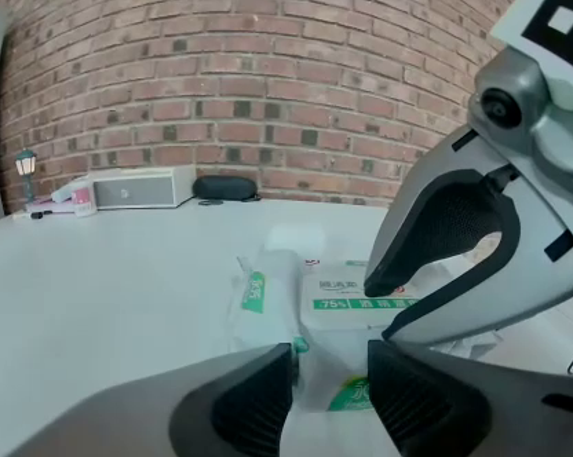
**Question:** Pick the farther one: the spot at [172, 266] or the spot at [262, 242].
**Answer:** I think the spot at [262, 242].

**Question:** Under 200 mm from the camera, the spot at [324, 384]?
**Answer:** yes

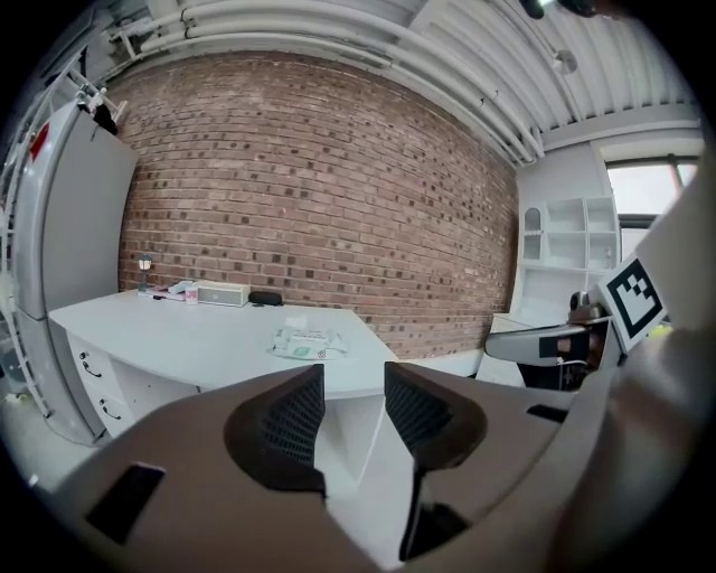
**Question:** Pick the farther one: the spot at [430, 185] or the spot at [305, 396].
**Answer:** I think the spot at [430, 185].

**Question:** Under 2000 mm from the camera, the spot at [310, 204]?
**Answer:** yes

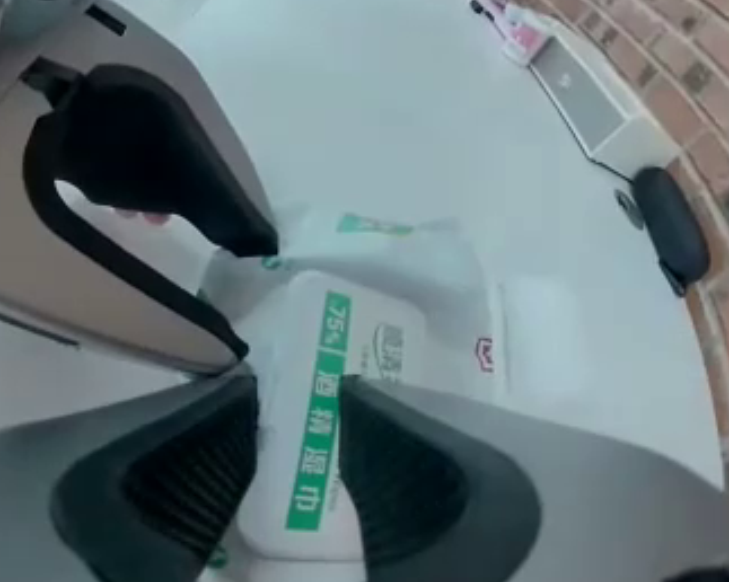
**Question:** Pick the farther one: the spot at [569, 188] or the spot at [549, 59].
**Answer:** I think the spot at [549, 59].

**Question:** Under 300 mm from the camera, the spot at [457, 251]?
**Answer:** yes

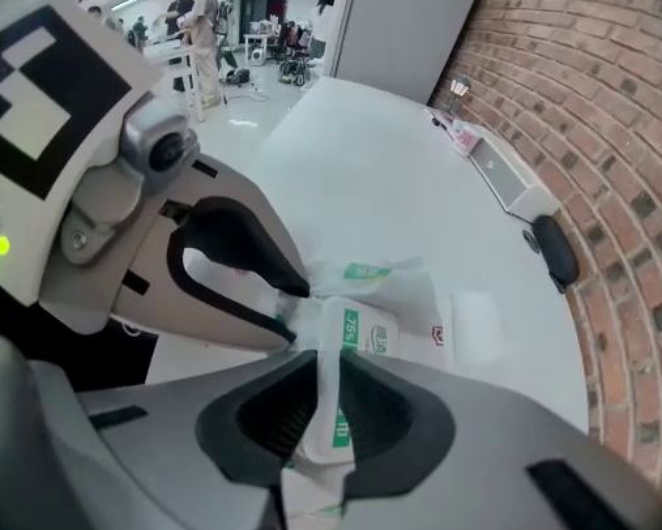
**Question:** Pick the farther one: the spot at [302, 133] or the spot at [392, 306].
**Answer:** I think the spot at [302, 133].

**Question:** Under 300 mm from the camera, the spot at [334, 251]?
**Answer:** yes

